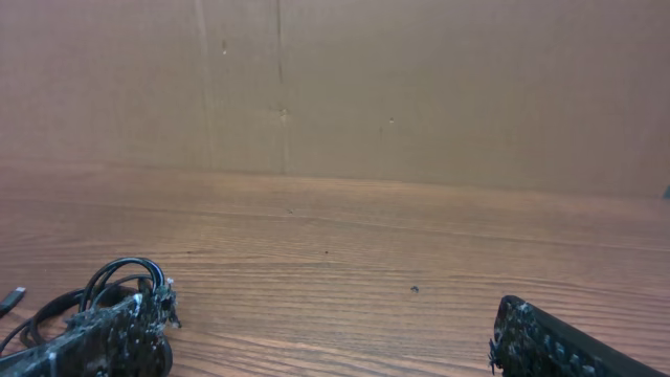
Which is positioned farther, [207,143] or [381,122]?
[207,143]

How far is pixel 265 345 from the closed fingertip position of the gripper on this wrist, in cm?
24.2

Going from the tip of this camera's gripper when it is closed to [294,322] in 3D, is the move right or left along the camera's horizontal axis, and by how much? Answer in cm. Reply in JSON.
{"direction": "left", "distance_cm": 3.6}

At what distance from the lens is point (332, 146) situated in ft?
2.041

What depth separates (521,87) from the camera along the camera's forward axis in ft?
1.768

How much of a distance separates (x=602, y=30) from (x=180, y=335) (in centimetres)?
67.5

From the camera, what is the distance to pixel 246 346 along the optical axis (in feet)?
0.992

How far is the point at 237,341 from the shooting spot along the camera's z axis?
0.306m

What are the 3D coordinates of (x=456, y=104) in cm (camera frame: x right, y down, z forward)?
(20.8, -13.7, 56.3)

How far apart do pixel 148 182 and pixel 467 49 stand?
59.3 cm

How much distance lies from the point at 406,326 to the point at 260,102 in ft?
1.480

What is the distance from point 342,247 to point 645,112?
0.522m

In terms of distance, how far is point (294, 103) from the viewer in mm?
601

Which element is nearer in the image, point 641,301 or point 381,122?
point 641,301

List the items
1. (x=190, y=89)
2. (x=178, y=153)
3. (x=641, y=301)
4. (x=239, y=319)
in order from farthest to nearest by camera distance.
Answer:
1. (x=178, y=153)
2. (x=190, y=89)
3. (x=641, y=301)
4. (x=239, y=319)

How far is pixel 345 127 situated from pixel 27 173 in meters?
0.627

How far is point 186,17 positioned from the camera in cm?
57.0

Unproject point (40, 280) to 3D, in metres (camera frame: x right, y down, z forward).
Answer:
(-0.329, 0.105, 0.379)

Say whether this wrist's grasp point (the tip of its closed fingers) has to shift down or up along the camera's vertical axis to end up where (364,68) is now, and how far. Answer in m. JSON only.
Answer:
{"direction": "up", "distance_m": 0.230}

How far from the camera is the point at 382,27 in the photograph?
534 millimetres

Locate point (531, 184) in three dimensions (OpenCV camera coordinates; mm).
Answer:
(353, -3, 599)

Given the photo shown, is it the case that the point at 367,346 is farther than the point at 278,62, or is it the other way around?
the point at 278,62

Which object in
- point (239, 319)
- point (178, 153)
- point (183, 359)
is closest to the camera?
point (183, 359)

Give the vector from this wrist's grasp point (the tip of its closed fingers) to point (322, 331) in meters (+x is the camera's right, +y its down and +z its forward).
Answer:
(-0.008, 0.100, 0.222)

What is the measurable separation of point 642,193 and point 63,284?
2.818 feet

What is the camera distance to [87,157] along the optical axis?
706 millimetres

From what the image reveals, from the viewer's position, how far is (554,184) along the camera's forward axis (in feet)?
1.945
